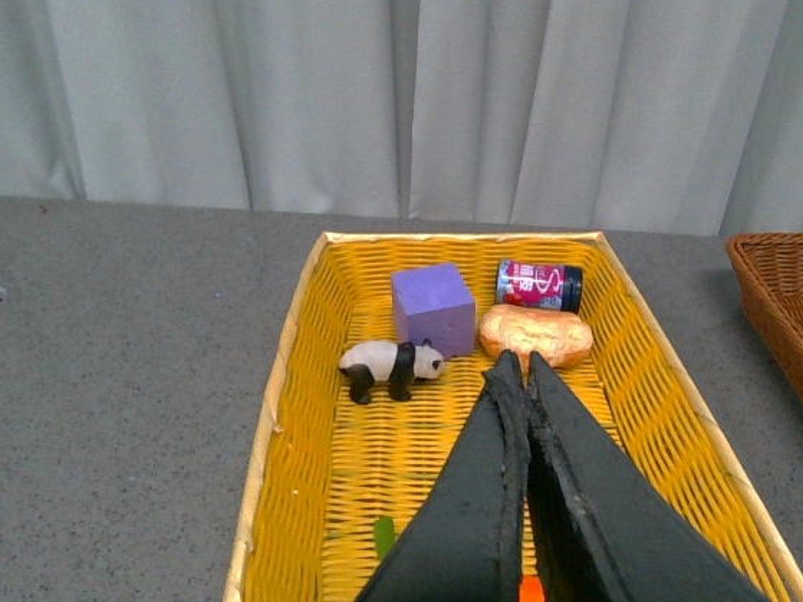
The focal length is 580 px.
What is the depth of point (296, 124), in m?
0.649
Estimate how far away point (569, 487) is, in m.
0.069
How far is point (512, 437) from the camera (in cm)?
7.6
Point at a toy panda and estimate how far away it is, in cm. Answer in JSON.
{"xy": [368, 364], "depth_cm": 43.4}
